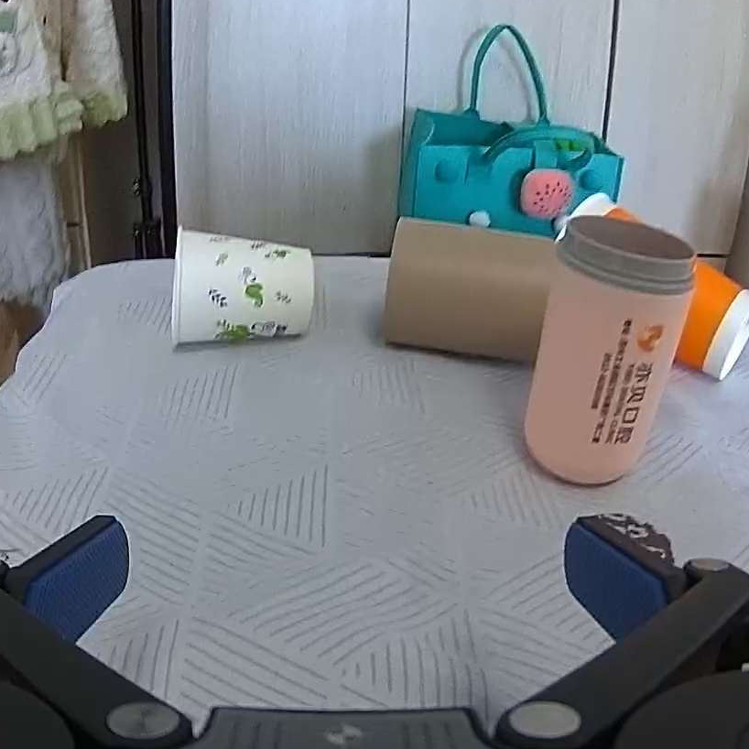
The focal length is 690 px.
Putting the tan cup at pixel (623, 278) into the spot the white paper cup at pixel (236, 287) currently occupies means moving it which way in the image, right or left?
Left
For someone looking through this camera's viewfinder, is the tan cup at pixel (623, 278) on their right or left?
Right
